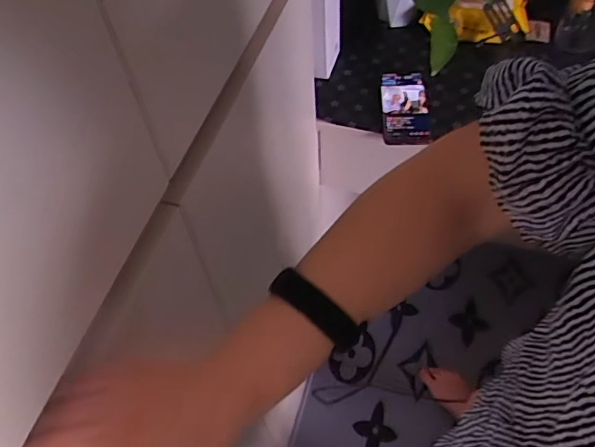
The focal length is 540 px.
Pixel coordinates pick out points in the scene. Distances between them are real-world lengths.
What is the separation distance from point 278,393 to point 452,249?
16.6cm

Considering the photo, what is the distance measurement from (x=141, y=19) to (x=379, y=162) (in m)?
0.470

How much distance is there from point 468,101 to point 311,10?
314 mm

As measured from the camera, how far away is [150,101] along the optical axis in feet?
2.478

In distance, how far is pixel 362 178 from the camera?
1014 millimetres

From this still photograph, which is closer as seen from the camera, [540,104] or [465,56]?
[540,104]

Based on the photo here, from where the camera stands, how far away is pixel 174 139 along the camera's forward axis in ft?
2.638

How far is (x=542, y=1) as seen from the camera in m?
1.065

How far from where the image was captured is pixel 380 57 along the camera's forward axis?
1030 millimetres

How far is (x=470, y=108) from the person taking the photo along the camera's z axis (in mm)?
937

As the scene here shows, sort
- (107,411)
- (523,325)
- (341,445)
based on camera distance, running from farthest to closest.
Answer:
(523,325), (341,445), (107,411)

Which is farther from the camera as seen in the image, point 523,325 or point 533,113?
point 523,325

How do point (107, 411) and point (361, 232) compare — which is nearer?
point (107, 411)

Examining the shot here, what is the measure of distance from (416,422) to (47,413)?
1.296 metres

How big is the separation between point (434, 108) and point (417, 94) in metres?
0.040

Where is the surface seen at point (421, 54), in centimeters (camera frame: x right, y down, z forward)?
(23.5, -32.0, 102.7)

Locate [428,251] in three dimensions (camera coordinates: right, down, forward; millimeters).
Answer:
(99, 22, 411)

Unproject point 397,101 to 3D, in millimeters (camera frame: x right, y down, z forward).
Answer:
(174, -211, 939)

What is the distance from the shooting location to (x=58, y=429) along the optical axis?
350 mm

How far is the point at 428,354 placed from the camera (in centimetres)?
155.3

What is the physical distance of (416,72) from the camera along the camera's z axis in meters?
0.978

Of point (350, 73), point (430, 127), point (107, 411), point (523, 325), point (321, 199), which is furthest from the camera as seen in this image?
point (523, 325)

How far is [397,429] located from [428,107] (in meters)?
0.934
